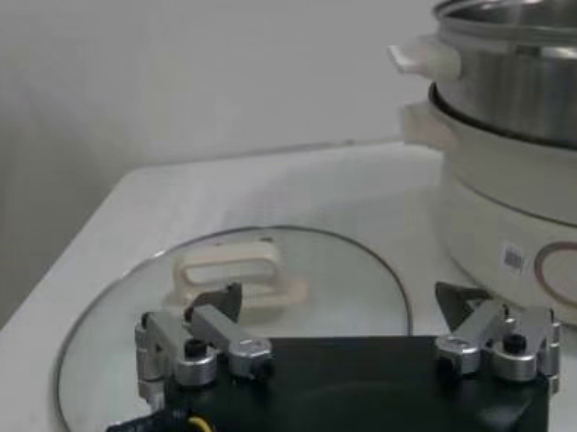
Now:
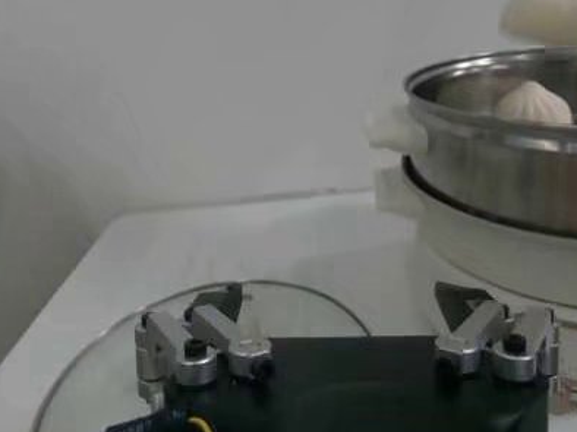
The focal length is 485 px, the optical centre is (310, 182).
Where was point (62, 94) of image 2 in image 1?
[71, 43]
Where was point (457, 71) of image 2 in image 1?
[488, 4]
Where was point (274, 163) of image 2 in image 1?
[290, 113]
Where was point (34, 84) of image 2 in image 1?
[43, 32]
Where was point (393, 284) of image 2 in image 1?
[415, 228]
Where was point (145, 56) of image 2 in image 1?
[156, 1]
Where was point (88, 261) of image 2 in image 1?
[103, 211]
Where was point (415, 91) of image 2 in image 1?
[445, 16]
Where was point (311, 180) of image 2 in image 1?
[327, 131]
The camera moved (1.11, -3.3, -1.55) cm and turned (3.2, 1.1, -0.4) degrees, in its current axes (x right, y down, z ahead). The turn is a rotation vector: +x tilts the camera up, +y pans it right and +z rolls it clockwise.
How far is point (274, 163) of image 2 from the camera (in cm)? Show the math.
Match in image 1: (290, 113)
Lens distortion: small
Without the rotation = (290, 113) rotated by (-3.2, -1.1, 0.4) degrees = (281, 140)
Disparity in y = 140 − 163 = -23 px
Pixels from centre = 140 − 182 = -42 px
Depth = (focal length × move down − pixels from centre × move ahead) / disparity = (485 × (-3.3) − (-42) × (-1.55)) / (-23) = (-1600.5 − 65.1) / (-23) = -1665.6 / (-23) = 72.4 cm
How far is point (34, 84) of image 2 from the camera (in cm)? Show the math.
Match in image 1: (43, 32)
Lens distortion: small
Without the rotation = (43, 32) rotated by (-3.2, -1.1, 0.4) degrees = (36, 58)
Disparity in y = 58 − 84 = -26 px
Pixels from centre = 58 − 182 = -124 px
Depth = (focal length × move down − pixels from centre × move ahead) / disparity = (485 × (-3.3) − (-124) × (-1.55)) / (-26) = (-1600.5 − 192.2) / (-26) = -1792.7 / (-26) = 69.0 cm
